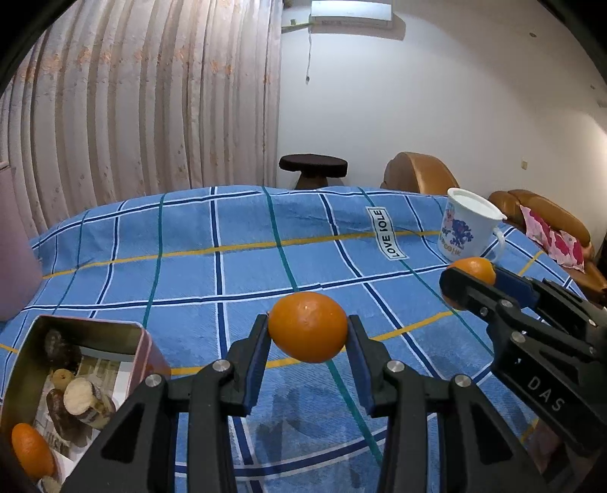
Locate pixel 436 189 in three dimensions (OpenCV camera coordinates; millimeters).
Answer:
(701, -387, 1072)

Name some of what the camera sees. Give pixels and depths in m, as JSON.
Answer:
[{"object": "orange", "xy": [307, 327], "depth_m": 0.100}]

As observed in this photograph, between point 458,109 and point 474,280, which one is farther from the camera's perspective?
point 458,109

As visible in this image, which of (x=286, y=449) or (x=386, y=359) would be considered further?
(x=286, y=449)

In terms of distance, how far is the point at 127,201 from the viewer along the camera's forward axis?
275 millimetres

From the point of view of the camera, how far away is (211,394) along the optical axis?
6.1cm

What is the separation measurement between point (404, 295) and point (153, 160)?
130.6 centimetres

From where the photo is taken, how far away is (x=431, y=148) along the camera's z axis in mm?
1993

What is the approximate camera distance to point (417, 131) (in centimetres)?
195.0

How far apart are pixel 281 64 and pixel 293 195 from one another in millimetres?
2520

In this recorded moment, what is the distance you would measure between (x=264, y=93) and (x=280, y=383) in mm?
2369

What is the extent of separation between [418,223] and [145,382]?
0.39 metres

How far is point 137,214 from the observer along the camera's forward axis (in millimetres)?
261

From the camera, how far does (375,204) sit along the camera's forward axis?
0.34m

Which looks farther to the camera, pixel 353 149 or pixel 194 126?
pixel 353 149

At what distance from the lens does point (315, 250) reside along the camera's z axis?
292 mm

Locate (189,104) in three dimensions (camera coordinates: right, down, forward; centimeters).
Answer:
(-68.7, -93.0, 102.0)

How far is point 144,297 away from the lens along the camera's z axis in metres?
0.20
